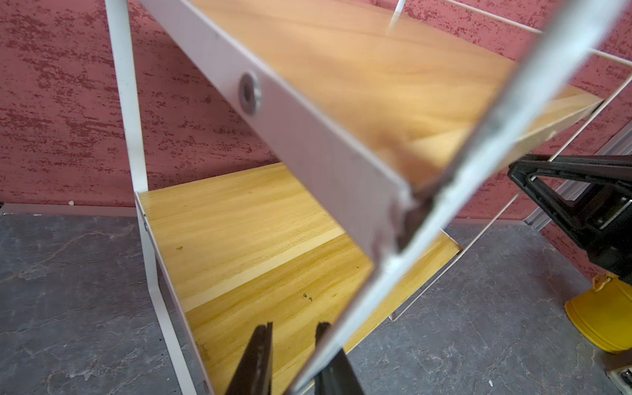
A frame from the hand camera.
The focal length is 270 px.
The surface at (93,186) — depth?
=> 0.383 m
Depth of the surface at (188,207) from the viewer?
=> 0.238 m
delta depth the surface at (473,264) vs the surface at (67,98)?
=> 0.282 m
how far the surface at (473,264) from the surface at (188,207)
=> 0.568 m
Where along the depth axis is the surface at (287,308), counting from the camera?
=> 0.200 m
